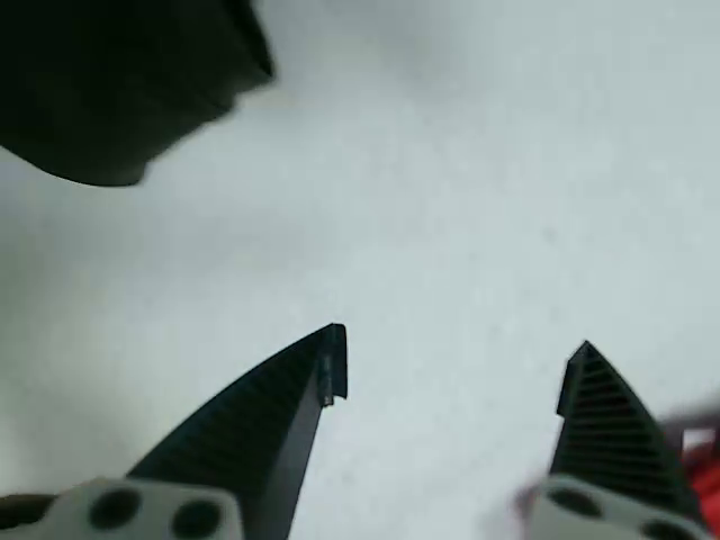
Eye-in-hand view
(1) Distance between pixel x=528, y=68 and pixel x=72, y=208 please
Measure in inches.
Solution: 6.7
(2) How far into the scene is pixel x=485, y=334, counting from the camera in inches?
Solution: 8.4
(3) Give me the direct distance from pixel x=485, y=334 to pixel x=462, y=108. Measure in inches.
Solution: 3.6
